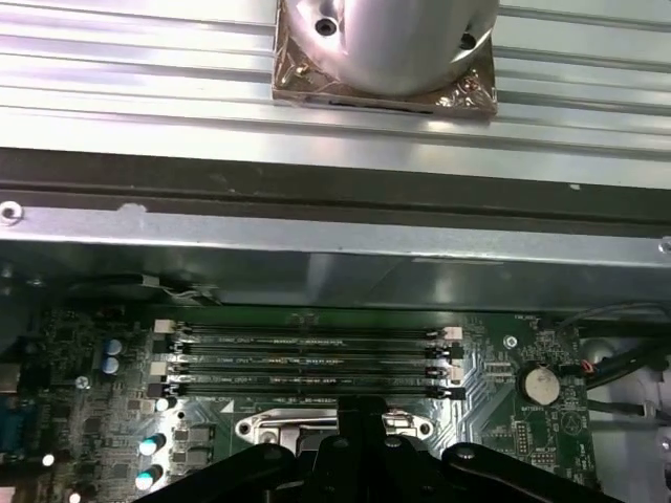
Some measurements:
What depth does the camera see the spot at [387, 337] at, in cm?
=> 22.8 cm
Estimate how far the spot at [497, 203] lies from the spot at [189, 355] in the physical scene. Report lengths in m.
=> 0.177 m
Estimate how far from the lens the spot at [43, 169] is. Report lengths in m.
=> 0.082 m
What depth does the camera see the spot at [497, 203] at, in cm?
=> 8.9 cm
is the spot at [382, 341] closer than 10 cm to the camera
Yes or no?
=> No
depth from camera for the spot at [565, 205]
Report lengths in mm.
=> 91 mm
